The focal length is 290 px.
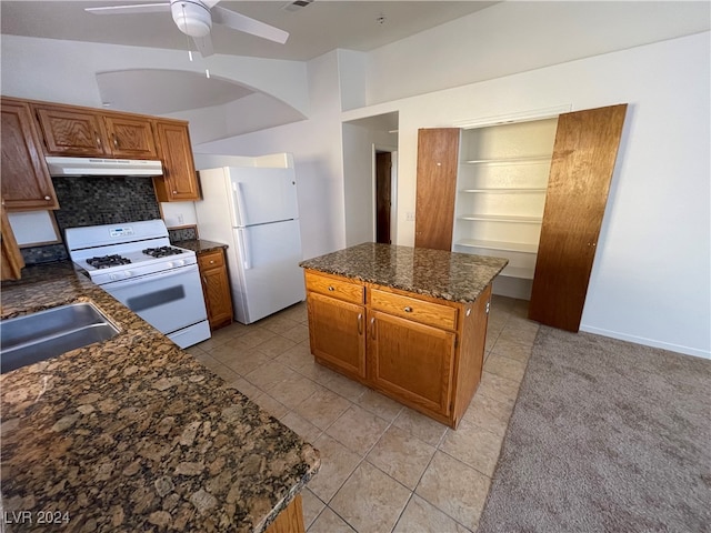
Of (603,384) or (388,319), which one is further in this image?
(603,384)

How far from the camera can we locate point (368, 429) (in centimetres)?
182

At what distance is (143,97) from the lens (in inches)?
175

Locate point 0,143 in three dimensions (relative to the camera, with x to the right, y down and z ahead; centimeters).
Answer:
(-237, -82, 195)

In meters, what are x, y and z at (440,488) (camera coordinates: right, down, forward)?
(0.43, 1.11, 1.47)

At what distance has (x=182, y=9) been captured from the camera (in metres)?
1.35

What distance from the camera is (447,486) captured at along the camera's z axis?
1.47 meters

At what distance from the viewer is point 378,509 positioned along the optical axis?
138cm

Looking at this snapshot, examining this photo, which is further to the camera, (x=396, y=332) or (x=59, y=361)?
(x=396, y=332)

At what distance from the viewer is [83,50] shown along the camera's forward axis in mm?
2412

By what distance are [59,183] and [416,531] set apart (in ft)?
11.3

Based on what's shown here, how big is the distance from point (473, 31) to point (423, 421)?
12.4ft

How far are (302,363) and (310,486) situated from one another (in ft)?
3.51

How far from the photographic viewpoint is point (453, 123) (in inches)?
122

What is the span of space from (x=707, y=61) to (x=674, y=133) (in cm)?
46

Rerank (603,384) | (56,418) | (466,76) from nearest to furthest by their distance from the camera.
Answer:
(56,418) → (603,384) → (466,76)

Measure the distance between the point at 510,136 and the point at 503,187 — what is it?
550mm

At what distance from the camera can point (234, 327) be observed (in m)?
3.18

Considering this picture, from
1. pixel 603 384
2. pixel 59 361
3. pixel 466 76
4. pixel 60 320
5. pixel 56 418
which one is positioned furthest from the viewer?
pixel 466 76

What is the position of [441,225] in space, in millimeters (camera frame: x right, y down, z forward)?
(972, -458, 3297)

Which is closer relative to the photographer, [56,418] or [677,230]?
[56,418]

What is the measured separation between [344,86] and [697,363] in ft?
14.6

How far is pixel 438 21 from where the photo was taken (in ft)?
10.4
